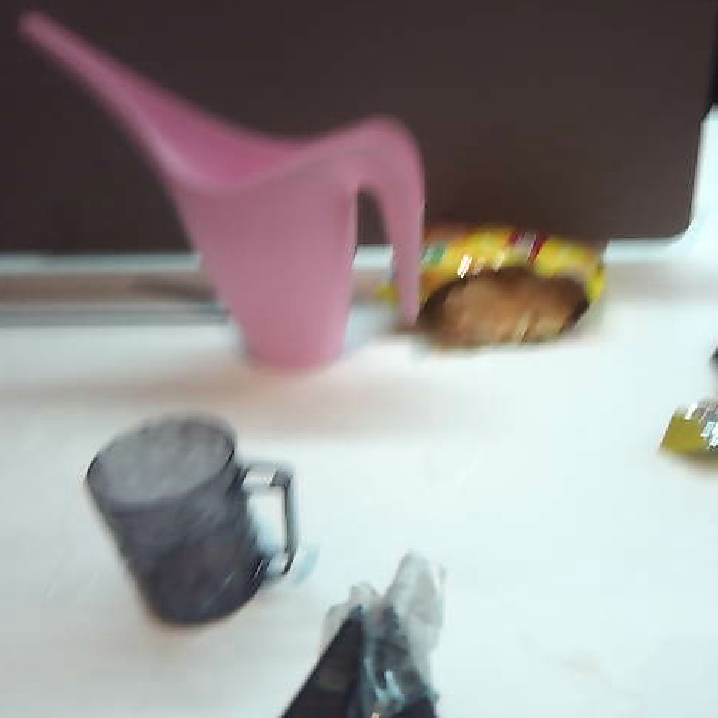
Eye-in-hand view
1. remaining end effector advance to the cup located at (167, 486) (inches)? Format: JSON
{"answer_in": 8.7}
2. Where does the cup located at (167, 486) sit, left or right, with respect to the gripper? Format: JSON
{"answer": "left"}
